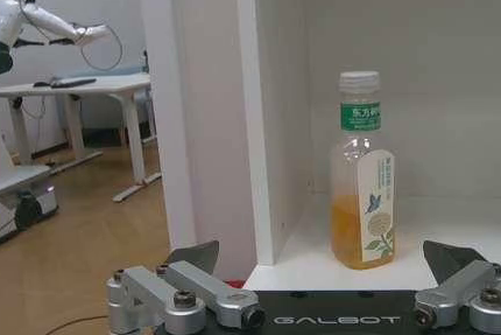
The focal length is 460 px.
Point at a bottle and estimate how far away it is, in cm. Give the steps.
Position in the image: (362, 168)
Edge pixels: (362, 71), (362, 269)
Size in pixels = 269 − 71 = 198 px
Actual size ≈ 20.2 cm
Distance = focal length × actual size ÷ size in pixels = 460 × 20.2 ÷ 198 = 46.9 cm
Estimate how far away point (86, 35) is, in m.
2.632
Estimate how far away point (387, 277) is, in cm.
46.4
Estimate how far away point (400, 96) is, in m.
0.659
